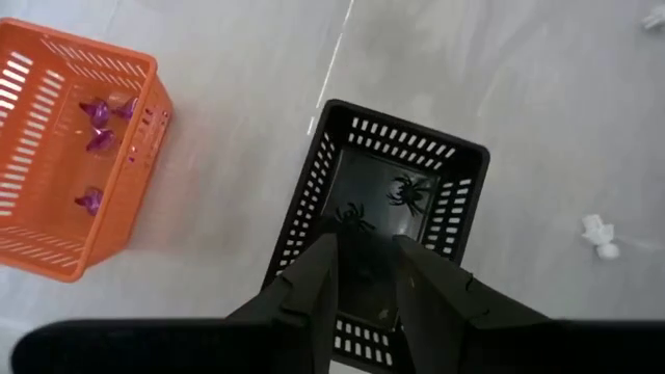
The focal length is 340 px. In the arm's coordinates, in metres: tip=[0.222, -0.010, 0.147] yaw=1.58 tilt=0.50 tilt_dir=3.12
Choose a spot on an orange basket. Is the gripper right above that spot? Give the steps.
Orange basket: at (63, 69)
Going straight down, the gripper lands at: (346, 245)
Offset right in the image ≈ -0.221 m
Offset up in the image ≈ 0.138 m
Image right, in the arm's axes = (cos(yaw), sin(yaw)) = (cos(1.58), sin(1.58)) = (-0.009, 1.000)
Image up, in the arm's axes = (-sin(yaw), cos(yaw)) = (-1.000, -0.009)
Move = offset right × image right + offset up × image up = -0.221 × (-0.009, 1.000) + 0.138 × (-1.000, -0.009) = (-0.136, -0.222) m
New position = tip + move = (0.222, -0.010) + (-0.136, -0.222) = (0.086, -0.232) m
Distance to move = √((-0.136)² + (-0.222)²) = 0.260 m
Lined up (within 0.02 m)? 0.260 ≥ 0.02, so no
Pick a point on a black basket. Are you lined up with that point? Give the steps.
Black basket: at (370, 147)
Going straight down, the gripper lands at: (346, 245)
Offset right in the image ≈ 0.019 m
Offset up in the image ≈ 0.074 m
Image right, in the arm's axes = (cos(yaw), sin(yaw)) = (cos(1.58), sin(1.58)) = (-0.009, 1.000)
Image up, in the arm's axes = (-sin(yaw), cos(yaw)) = (-1.000, -0.009)
Move = offset right × image right + offset up × image up = 0.019 × (-0.009, 1.000) + 0.074 × (-1.000, -0.009) = (-0.074, 0.018) m
New position = tip + move = (0.222, -0.010) + (-0.074, 0.018) = (0.148, 0.008) m
Distance to move = √((-0.074)² + 0.018²) = 0.076 m
Lined up (within 0.02 m)? 0.076 ≥ 0.02, so no
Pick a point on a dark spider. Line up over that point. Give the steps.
Dark spider: at (409, 191)
Going straight down, the gripper lands at: (346, 245)
Offset right in the image ≈ 0.050 m
Offset up in the image ≈ 0.042 m
Image right, in the arm's axes = (cos(yaw), sin(yaw)) = (cos(1.58), sin(1.58)) = (-0.009, 1.000)
Image up, in the arm's axes = (-sin(yaw), cos(yaw)) = (-1.000, -0.009)
Move = offset right × image right + offset up × image up = 0.050 × (-0.009, 1.000) + 0.042 × (-1.000, -0.009) = (-0.042, 0.050) m
New position = tip + move = (0.222, -0.010) + (-0.042, 0.050) = (0.180, 0.040) m
Distance to move = √((-0.042)² + 0.050²) = 0.065 m
Lined up before the move (within 0.02 m)? 0.065 ≥ 0.02, so no
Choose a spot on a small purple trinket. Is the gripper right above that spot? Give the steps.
Small purple trinket: at (90, 201)
Going straight down, the gripper lands at: (346, 245)
Offset right in the image ≈ -0.200 m
Offset up in the image ≈ 0.035 m
Image right, in the arm's axes = (cos(yaw), sin(yaw)) = (cos(1.58), sin(1.58)) = (-0.009, 1.000)
Image up, in the arm's axes = (-sin(yaw), cos(yaw)) = (-1.000, -0.009)
Move = offset right × image right + offset up × image up = -0.200 × (-0.009, 1.000) + 0.035 × (-1.000, -0.009) = (-0.033, -0.200) m
New position = tip + move = (0.222, -0.010) + (-0.033, -0.200) = (0.189, -0.210) m
Distance to move = √((-0.033)² + (-0.200)²) = 0.203 m
Lined up (within 0.02 m)? 0.203 ≥ 0.02, so no
